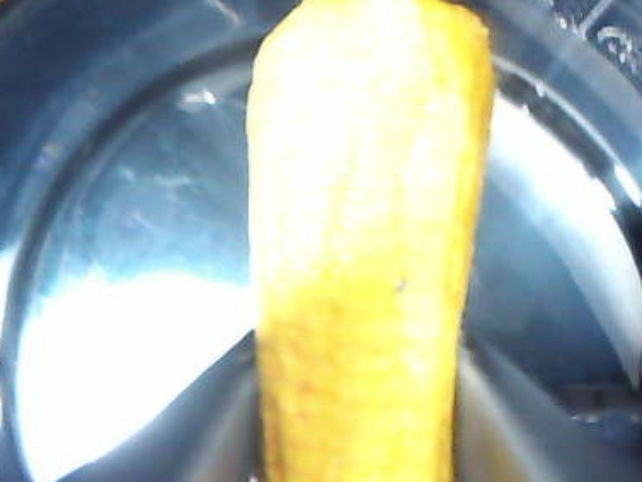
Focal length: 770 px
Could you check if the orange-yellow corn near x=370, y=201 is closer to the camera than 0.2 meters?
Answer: yes
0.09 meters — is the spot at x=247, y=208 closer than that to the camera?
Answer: no
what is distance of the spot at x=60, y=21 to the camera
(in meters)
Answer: 0.146 meters
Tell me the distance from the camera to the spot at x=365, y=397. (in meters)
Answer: 0.106 meters
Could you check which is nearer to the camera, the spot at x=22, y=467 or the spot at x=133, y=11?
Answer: the spot at x=133, y=11
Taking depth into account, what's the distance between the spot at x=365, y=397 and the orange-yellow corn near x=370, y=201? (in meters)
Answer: 0.027 meters
